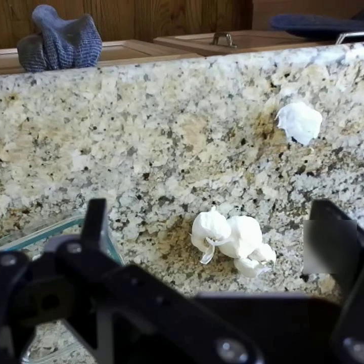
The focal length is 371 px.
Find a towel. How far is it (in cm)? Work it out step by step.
Pixel: (61, 40)
Edges: (20, 40), (98, 33)
Size in pixels = sqrt((98 - 20)^2 + (40 - 33)^2) = 78 px
Real size ≈ 11.0 cm
Distance = focal length * real size / size in pixels = 371 * 11.0 / 78 = 52.3 cm
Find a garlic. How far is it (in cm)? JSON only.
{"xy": [241, 237], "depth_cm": 46.7}
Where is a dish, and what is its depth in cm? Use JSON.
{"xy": [31, 241], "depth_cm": 38.0}
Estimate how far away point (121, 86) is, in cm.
40.0
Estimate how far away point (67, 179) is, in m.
0.427
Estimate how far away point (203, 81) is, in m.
0.417
